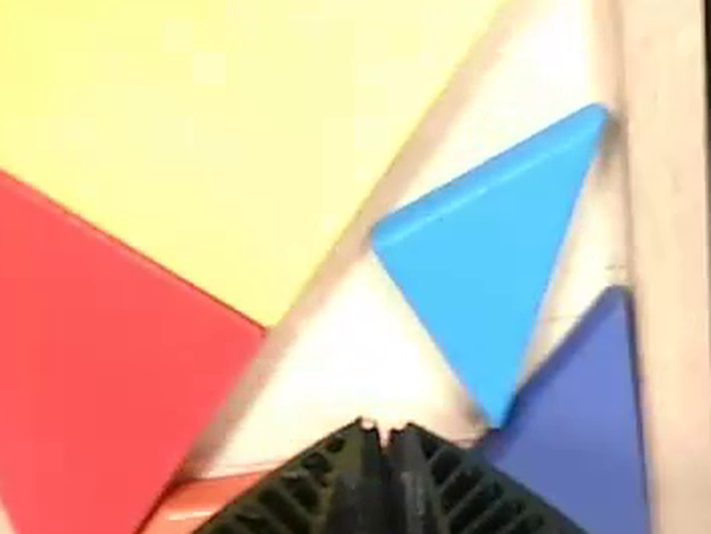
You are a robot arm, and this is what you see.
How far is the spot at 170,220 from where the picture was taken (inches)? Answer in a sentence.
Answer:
The camera sees the spot at 170,220 at a depth of 5.0 inches.
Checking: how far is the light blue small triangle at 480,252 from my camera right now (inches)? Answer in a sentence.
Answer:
Seen from the camera, the light blue small triangle at 480,252 lies at a depth of 4.9 inches.
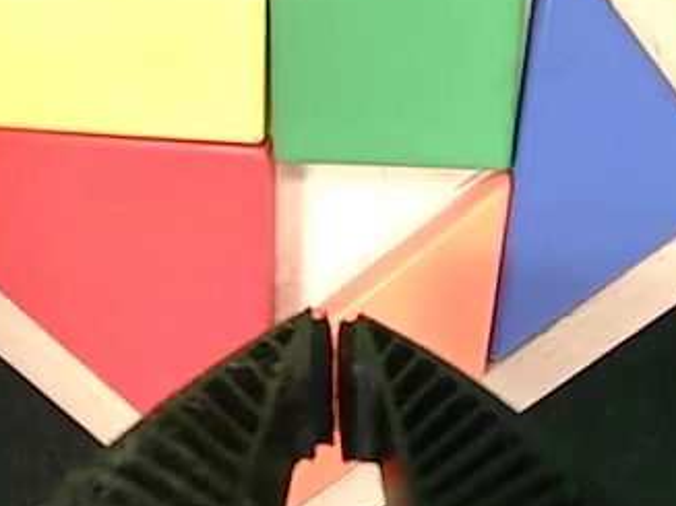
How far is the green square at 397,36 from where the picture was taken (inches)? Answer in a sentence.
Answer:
The camera sees the green square at 397,36 at a depth of 5.2 inches.
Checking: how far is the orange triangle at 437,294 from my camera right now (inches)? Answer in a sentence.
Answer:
Seen from the camera, the orange triangle at 437,294 lies at a depth of 5.8 inches.
